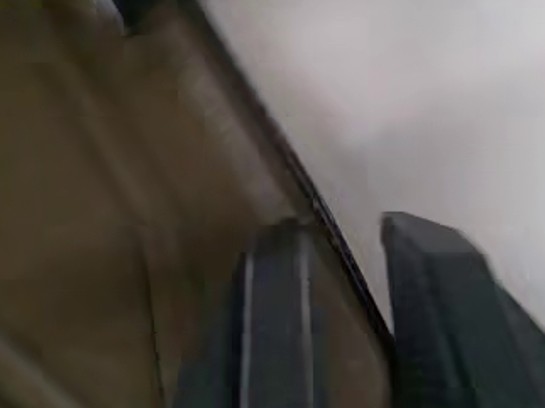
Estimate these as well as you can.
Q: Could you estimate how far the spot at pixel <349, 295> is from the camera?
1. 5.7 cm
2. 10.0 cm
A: 2
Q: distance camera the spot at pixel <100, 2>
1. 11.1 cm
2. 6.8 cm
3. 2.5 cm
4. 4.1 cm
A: 1
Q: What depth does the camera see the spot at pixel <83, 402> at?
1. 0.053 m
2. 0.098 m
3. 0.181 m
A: 2
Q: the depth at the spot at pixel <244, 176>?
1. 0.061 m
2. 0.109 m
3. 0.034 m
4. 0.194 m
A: 2
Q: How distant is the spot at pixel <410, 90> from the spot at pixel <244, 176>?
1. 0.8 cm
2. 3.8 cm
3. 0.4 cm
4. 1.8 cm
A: 2
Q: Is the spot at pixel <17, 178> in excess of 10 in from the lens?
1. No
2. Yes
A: 1
